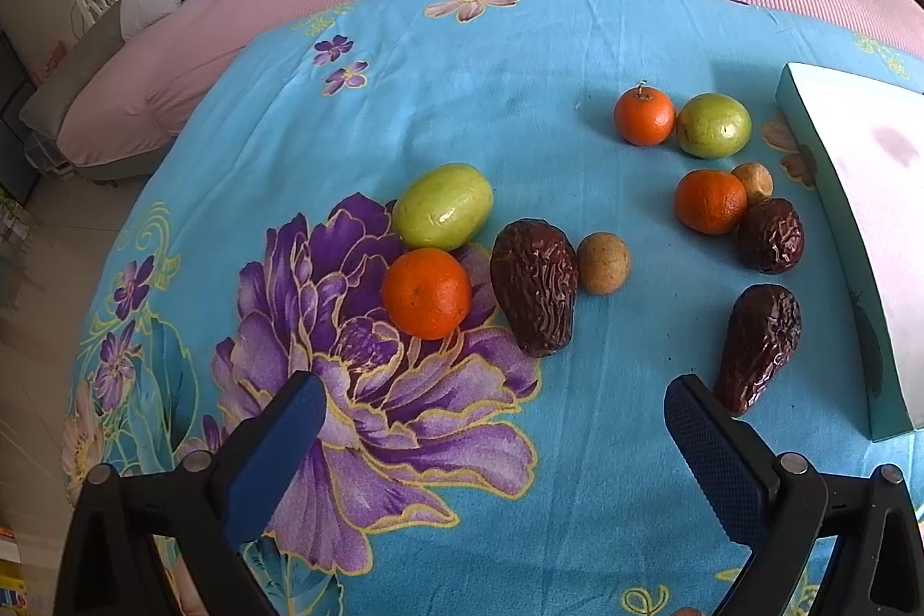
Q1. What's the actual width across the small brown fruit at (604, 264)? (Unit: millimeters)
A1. Maybe 22 mm.

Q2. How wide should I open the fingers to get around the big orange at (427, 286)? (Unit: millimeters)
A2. I'd say 37 mm.

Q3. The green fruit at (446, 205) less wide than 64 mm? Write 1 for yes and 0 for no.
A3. 1

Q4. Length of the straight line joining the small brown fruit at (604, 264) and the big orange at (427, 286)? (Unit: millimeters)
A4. Somewhere around 71 mm.

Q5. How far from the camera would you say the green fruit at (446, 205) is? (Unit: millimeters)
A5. 177 mm from the camera.

